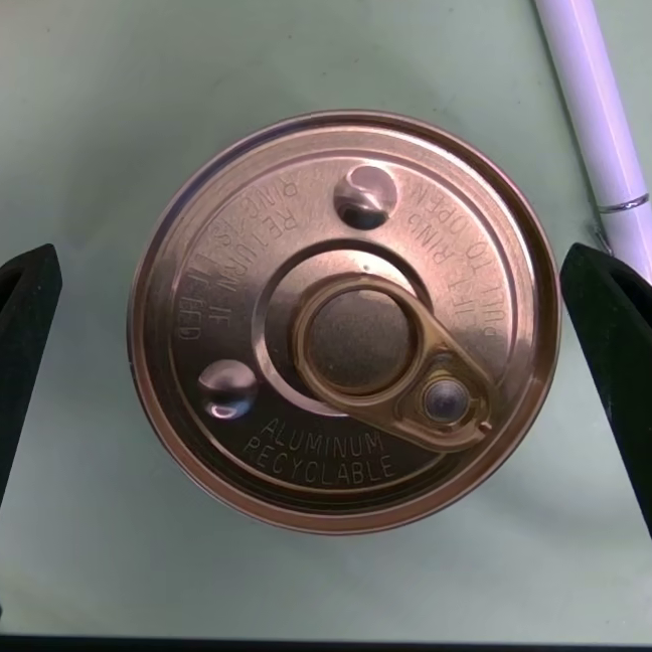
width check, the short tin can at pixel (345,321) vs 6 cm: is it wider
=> Yes.
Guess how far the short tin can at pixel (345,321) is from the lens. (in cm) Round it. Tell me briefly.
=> Somewhere near 10 cm.
